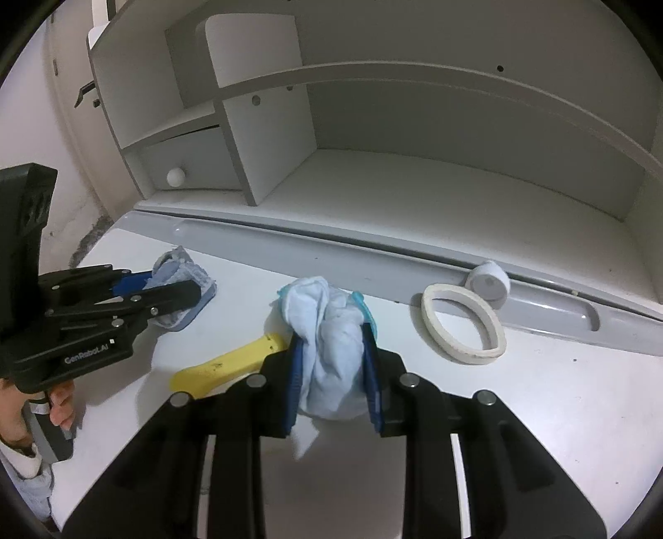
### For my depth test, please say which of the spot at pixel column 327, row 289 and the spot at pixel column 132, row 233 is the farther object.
The spot at pixel column 132, row 233

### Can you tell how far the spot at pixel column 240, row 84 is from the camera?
139 mm

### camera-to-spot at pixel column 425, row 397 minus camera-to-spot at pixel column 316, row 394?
-33 mm

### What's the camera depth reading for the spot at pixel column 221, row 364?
126 mm

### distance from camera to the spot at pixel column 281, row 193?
248 mm

